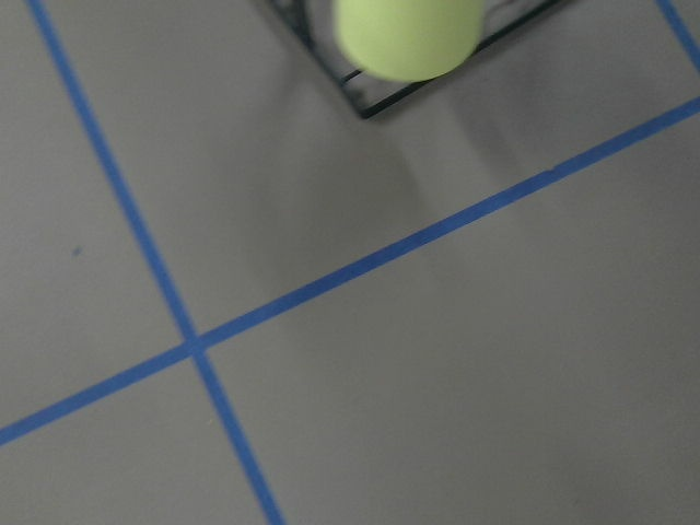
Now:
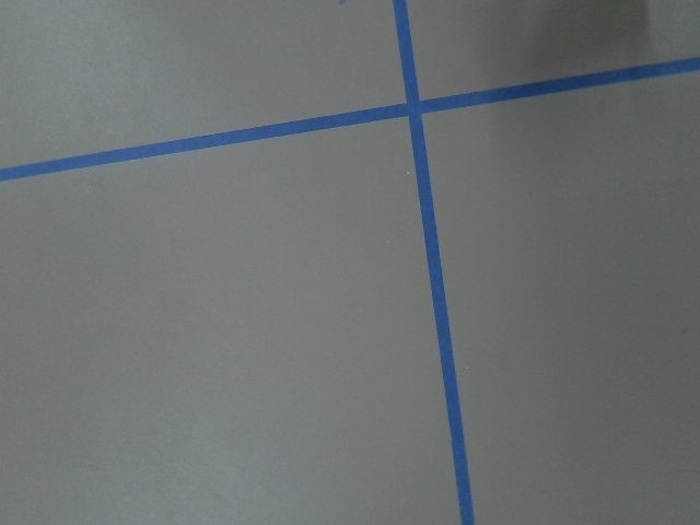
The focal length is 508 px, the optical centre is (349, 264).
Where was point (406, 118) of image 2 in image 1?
[189, 359]
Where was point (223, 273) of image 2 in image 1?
out of view
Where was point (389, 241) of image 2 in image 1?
[212, 508]
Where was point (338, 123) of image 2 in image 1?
[113, 388]
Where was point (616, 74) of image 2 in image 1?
[399, 246]
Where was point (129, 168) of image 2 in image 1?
out of view
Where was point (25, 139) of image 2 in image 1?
out of view
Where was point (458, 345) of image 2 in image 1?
out of view
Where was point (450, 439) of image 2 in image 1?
out of view
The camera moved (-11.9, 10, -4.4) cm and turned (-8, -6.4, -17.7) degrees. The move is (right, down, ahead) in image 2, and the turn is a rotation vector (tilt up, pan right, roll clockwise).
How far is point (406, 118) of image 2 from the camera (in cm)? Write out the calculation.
Same point in image 1: (189, 359)
Lens distortion: small
Corrected for the turn = (189, 359) rotated by (8, 6.4, 17.7) degrees = (240, 244)
Parallax in x = 240 - 406 = -166 px
Pixels from centre = 240 - 349 = -109 px
Depth = (focal length · move right - pixels from centre · move ahead) / parallax = (508 · (-11.9) - (-109) · (-4.4)) / (-166) = (-6045.2 - 479.6) / (-166) = -6524.8 / (-166) = 39.3 cm
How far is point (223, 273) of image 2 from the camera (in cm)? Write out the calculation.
Same point in image 1: out of view, so can't triangulate
Estimated depth ≈ 40.9 cm
